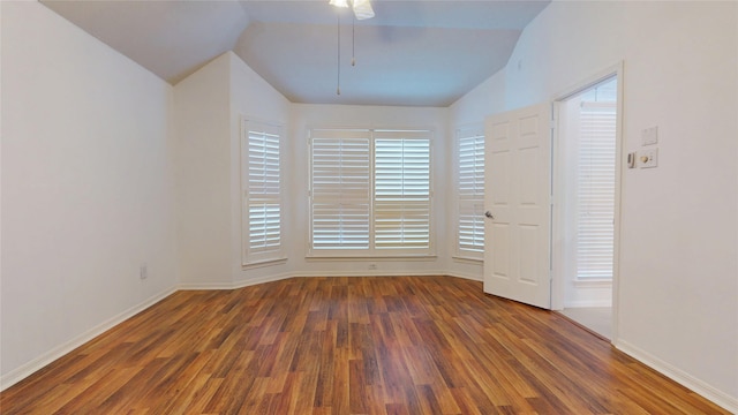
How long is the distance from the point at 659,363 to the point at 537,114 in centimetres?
228

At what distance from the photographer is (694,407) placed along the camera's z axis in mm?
1760

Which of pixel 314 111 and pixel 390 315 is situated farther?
pixel 314 111

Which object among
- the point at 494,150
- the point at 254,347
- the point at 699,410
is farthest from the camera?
the point at 494,150

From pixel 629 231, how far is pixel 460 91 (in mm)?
2830

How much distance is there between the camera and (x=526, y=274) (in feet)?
11.2

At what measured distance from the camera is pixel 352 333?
8.90ft

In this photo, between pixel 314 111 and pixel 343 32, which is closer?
pixel 343 32

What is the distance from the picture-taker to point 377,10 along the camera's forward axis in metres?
3.31

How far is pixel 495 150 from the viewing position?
371cm

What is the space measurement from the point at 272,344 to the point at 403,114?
11.7 feet

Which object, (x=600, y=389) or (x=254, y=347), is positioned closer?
(x=600, y=389)

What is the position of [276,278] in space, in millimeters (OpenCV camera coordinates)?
(-1270, 970, 4480)

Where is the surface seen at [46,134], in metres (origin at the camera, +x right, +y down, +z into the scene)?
(-2.22, -0.50, 2.25)

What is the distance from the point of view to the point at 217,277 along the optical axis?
13.0ft

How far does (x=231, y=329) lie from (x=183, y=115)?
2577 mm

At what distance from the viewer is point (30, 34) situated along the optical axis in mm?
2135

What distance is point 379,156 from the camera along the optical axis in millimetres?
4766

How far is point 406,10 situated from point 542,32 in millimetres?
1398

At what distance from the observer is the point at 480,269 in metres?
4.48

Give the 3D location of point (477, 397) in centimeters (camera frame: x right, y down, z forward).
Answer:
(61, 107, 185)

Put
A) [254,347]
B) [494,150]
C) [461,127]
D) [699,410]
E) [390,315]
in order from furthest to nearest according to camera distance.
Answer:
[461,127], [494,150], [390,315], [254,347], [699,410]

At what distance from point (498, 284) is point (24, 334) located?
399 cm
